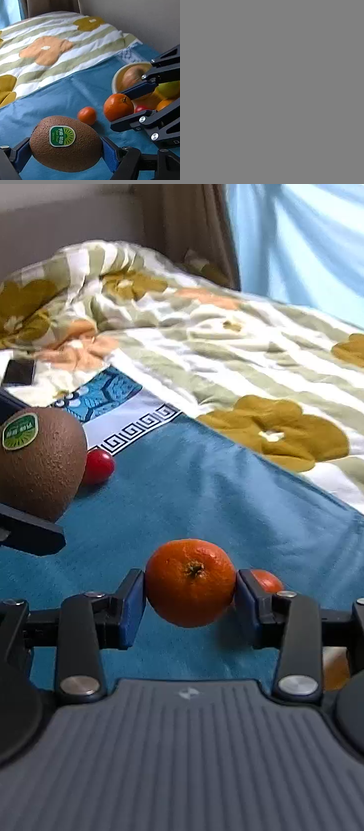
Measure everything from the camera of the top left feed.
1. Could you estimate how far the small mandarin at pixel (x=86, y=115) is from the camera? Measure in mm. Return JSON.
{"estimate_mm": 304}
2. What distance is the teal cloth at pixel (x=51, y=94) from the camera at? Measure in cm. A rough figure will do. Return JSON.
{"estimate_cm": 37}
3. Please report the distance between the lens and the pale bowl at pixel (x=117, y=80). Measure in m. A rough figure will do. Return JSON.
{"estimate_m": 0.37}
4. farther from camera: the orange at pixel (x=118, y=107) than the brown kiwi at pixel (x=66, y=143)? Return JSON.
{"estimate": true}
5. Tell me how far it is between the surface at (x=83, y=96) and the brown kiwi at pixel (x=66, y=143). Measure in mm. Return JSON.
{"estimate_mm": 254}
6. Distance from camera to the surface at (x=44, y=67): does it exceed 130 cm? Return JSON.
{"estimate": false}
